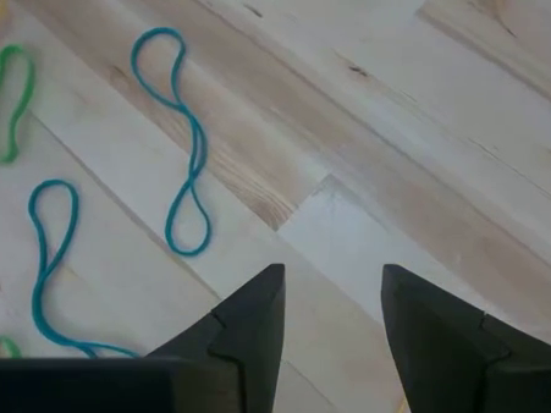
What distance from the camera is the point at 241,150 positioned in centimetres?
22.6

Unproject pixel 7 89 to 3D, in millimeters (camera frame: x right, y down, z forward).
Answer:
(-165, -72, 254)

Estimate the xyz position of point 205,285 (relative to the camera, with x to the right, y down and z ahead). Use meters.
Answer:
(-0.036, 0.041, 0.208)

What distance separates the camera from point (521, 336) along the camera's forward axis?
64 mm

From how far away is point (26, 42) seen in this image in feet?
0.862

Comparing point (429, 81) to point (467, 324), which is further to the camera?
point (429, 81)

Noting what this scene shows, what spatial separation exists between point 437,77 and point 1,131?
0.261m

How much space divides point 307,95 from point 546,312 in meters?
0.169

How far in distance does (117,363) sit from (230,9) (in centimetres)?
25.7

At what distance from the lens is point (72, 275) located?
0.715 ft

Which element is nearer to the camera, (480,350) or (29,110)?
(480,350)

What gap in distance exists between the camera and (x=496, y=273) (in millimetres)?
193

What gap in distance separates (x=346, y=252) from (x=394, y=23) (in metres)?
0.143

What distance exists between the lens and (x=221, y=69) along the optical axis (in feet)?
0.792

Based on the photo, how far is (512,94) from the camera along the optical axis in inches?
8.53

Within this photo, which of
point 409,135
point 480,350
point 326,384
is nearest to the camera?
point 480,350

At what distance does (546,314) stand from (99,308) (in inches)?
8.90

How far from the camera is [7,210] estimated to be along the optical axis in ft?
0.762

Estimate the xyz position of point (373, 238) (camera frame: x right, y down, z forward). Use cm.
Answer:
(5.1, 1.7, 20.5)

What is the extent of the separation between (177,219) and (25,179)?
96mm

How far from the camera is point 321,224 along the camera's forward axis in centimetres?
21.0

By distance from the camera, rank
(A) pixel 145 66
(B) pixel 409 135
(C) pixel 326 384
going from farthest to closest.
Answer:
(A) pixel 145 66 > (B) pixel 409 135 > (C) pixel 326 384

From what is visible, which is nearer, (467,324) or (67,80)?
(467,324)
